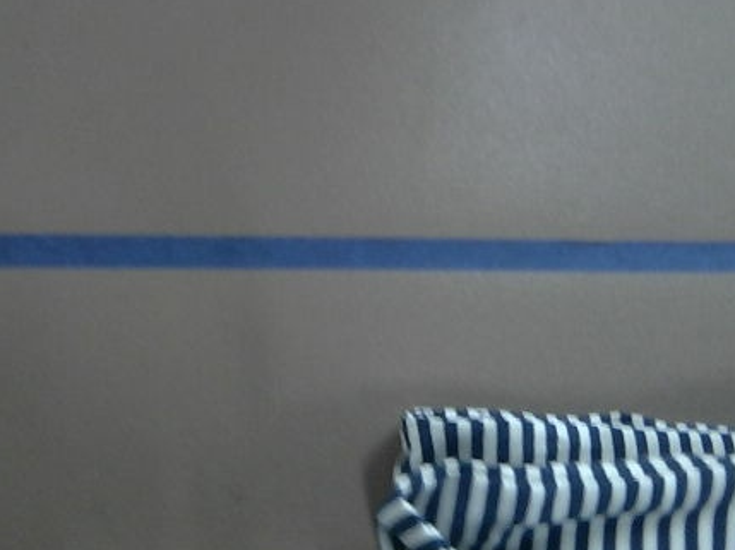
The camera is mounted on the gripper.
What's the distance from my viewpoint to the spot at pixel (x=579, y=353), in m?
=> 0.230 m
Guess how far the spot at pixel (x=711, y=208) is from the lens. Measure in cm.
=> 25.0 cm
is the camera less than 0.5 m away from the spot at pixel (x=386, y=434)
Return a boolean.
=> true
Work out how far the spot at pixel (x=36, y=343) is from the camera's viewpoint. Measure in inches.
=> 8.3 in
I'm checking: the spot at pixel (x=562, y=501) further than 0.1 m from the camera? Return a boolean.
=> true
